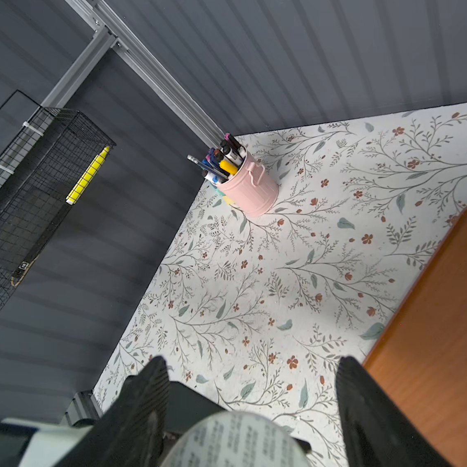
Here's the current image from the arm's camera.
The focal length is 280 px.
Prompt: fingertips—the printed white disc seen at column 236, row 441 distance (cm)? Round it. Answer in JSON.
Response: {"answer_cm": 2}

